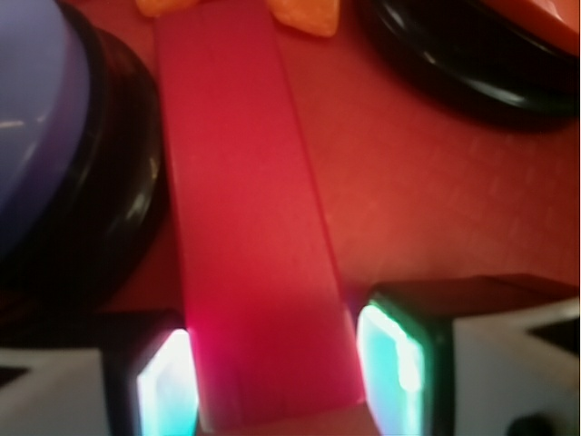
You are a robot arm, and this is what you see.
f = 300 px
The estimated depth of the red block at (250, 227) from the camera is 6 centimetres.
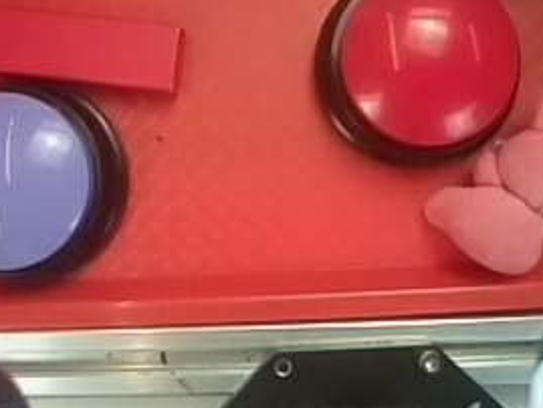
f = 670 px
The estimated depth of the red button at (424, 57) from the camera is 26 centimetres.
